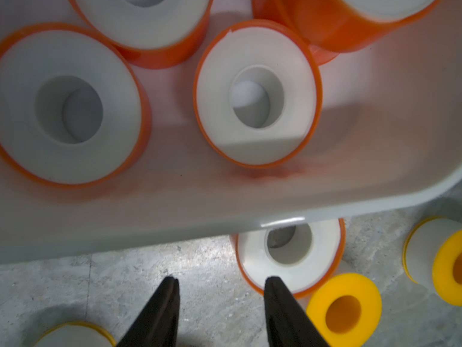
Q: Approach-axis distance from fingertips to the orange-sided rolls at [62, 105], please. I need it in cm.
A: I'd say 5.6 centimetres.
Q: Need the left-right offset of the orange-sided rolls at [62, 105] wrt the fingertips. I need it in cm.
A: Estimate: 9.1 centimetres to the left.
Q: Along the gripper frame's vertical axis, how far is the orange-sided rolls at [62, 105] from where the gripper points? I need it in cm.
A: Move 6.7 centimetres up.
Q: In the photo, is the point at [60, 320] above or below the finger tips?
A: In the photo, the point at [60, 320] is below the finger tips.
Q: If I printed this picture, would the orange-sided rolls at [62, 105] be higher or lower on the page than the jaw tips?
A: In the picture, the orange-sided rolls at [62, 105] appears higher than the jaw tips.
